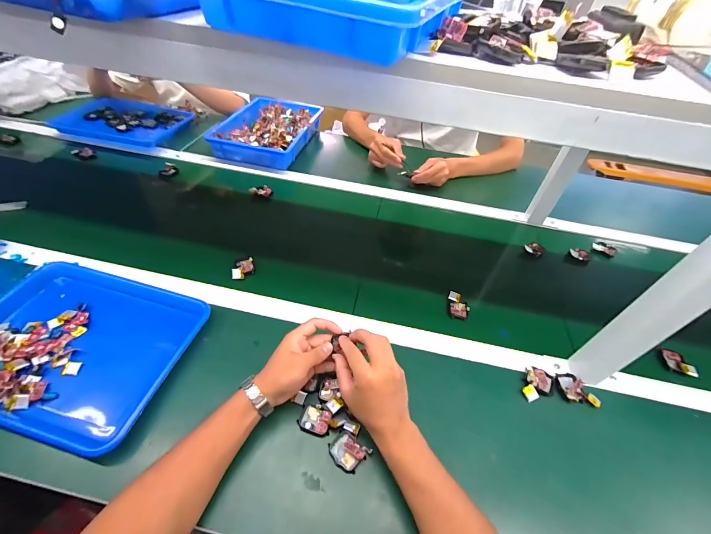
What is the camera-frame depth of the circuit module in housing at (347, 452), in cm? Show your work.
Edges: (337, 435), (365, 459)
Real size across the line of sight ≈ 5.1 cm
Size in the image = √((365 − 337)² + (459 − 435)²) = 37 px
Focal length ≈ 320 px
Depth = focal length × real size ÷ size in the image = 320 × 5.1 ÷ 37 = 44.1 cm
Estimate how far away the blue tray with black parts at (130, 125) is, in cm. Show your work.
Edges: (49, 125), (193, 116)
Real size across the line of sight ≈ 45.9 cm
Size in the image = √((193 − 49)² + (125 − 116)²) = 144 px
Depth = focal length × real size ÷ size in the image = 320 × 45.9 ÷ 144 = 102.0 cm
